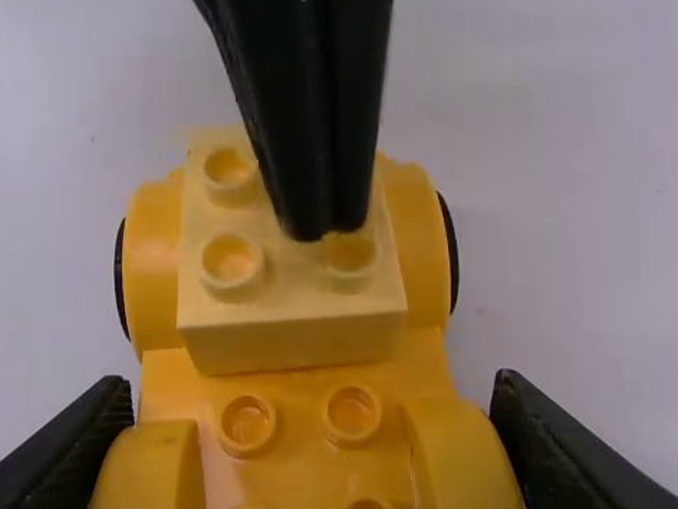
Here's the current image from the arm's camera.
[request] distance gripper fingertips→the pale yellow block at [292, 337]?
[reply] Roughly 0.020 meters.
